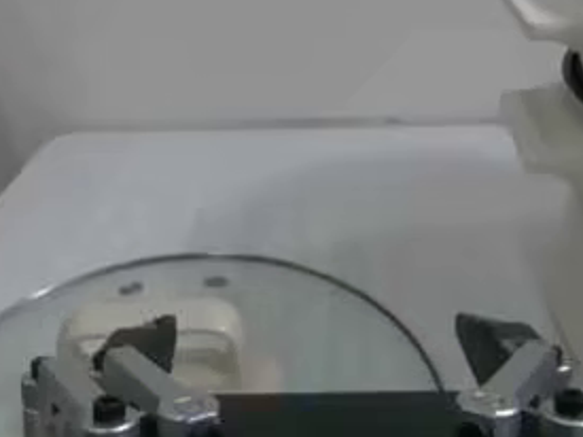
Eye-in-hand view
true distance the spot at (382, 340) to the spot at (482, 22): 33.4 cm
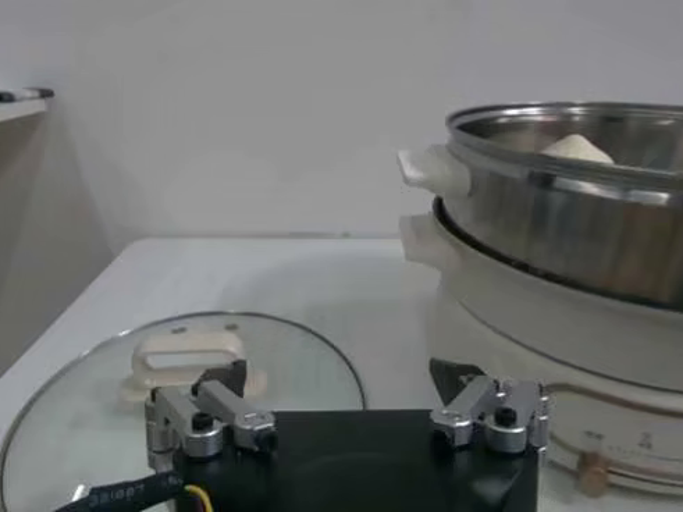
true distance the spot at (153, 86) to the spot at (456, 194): 47.6 cm
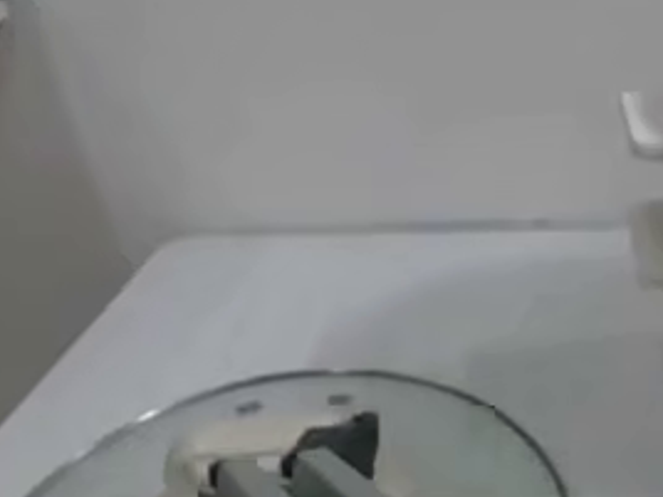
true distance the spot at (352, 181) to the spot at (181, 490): 36.4 cm
